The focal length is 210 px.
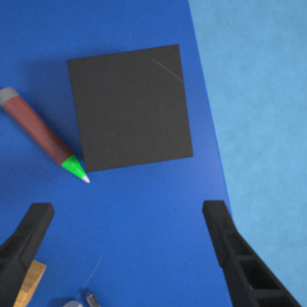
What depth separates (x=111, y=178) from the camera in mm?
197

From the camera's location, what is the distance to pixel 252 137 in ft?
2.824

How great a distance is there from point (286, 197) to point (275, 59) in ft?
1.830

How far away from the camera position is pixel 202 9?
801 millimetres

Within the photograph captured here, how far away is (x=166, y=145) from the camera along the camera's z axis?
0.148 m

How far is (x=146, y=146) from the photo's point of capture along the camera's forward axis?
14.7 centimetres

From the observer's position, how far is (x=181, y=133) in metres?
0.148

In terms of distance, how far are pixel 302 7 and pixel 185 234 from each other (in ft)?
3.429

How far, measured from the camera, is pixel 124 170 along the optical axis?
19.7cm

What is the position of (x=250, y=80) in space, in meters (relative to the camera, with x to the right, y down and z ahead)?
(0.380, -0.286, 0.839)

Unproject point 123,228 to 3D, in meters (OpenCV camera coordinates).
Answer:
(-0.029, 0.072, 0.202)

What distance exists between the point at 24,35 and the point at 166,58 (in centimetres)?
13.5

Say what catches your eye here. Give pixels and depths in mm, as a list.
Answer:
- marker (39, 131): 172 mm
- box (131, 107): 144 mm

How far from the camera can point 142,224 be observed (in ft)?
0.667

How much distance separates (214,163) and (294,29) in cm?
93.5
